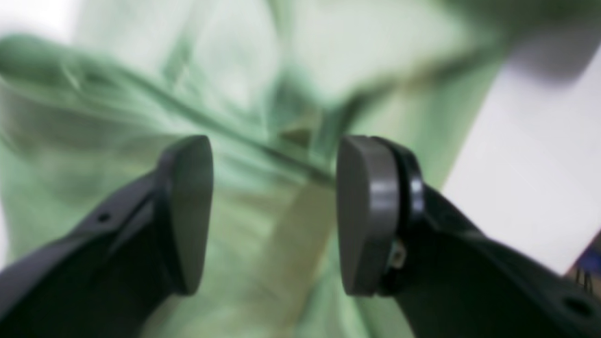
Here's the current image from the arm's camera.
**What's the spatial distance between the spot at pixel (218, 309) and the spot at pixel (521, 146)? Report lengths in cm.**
16.3 centimeters or so.

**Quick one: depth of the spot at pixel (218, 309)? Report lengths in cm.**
Roughly 18.6 centimeters.

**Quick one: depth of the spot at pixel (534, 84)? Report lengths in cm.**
It's about 16.4 centimeters away.

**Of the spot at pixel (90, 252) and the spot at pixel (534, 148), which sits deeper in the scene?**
Looks like the spot at pixel (534, 148).

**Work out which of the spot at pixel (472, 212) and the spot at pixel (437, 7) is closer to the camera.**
Pretty sure it's the spot at pixel (437, 7).

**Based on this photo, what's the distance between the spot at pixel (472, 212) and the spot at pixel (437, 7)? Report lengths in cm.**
9.2 centimeters

